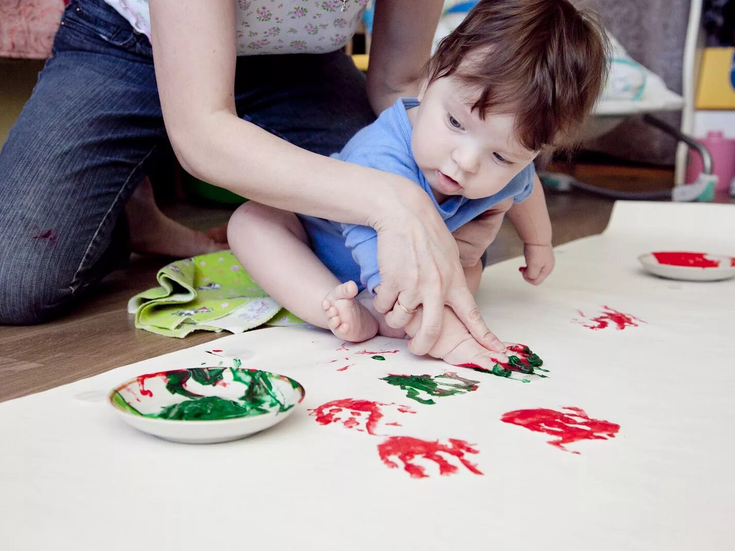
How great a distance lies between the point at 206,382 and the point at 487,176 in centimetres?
40

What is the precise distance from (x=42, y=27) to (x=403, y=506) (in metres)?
1.45

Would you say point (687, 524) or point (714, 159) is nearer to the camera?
point (687, 524)

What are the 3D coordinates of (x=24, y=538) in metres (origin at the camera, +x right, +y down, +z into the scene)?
(-0.23, 0.18, 0.52)

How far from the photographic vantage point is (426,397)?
0.79 metres

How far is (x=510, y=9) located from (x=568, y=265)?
738 millimetres

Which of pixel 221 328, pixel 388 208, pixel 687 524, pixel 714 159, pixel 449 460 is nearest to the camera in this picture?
pixel 687 524

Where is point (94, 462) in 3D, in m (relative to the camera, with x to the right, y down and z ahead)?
(-0.22, 0.15, 0.63)

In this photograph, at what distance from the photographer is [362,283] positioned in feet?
3.45

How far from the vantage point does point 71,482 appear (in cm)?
60

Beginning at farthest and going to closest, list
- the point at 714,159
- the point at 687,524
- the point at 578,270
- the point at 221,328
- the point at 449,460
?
the point at 714,159
the point at 578,270
the point at 221,328
the point at 449,460
the point at 687,524

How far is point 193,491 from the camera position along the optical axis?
1.92 feet

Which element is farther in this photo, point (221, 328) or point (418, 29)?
point (418, 29)

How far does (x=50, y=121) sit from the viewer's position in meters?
1.16

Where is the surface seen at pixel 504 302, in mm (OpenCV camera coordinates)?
(216, 43, 1213)

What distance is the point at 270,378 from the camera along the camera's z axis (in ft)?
2.45

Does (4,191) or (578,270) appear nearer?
(4,191)

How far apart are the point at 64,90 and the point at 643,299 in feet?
3.21

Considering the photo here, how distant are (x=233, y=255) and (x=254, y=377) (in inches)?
21.1

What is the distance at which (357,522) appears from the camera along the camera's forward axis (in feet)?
1.79

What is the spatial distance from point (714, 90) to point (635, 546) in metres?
3.05

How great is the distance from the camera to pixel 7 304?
3.49 ft

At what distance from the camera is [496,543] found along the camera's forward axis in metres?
0.52
